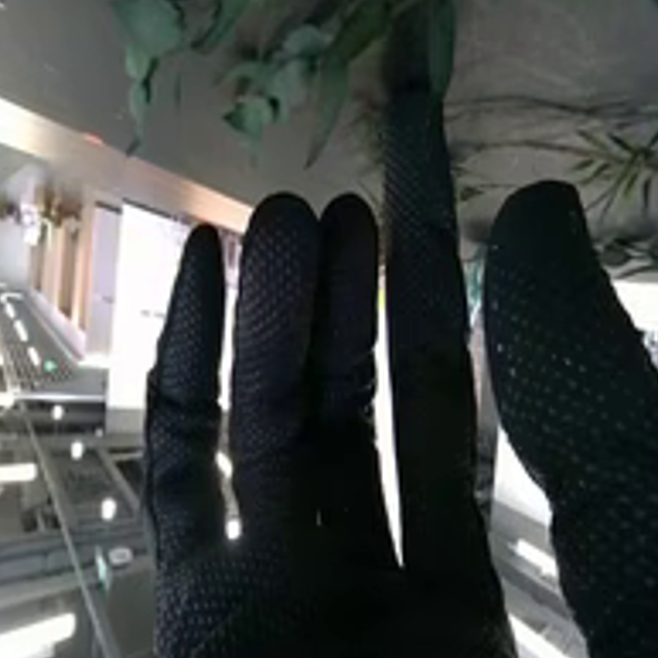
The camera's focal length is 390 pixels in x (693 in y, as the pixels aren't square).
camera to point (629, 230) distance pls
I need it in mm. 207 mm
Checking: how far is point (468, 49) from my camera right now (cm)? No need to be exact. 11 cm
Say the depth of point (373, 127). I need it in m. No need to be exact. 0.17 m
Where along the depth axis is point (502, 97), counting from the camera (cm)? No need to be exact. 12 cm
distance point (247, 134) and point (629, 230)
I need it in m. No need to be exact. 0.20 m
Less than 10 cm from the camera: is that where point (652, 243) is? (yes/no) no
